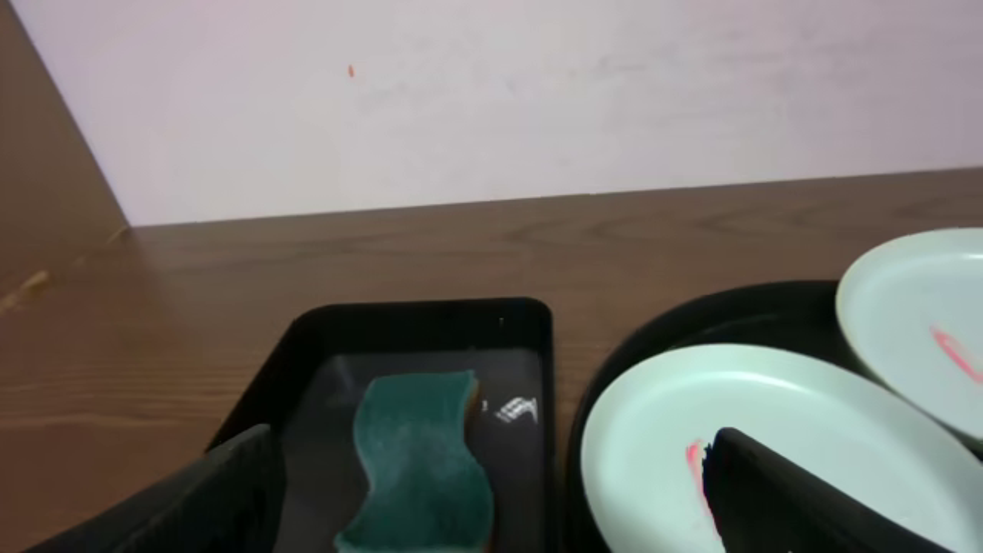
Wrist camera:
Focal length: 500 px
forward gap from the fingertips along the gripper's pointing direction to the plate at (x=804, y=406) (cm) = 16
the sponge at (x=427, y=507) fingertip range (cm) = 16
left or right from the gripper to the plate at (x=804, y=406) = right
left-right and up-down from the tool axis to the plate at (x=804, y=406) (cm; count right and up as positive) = 18, -13
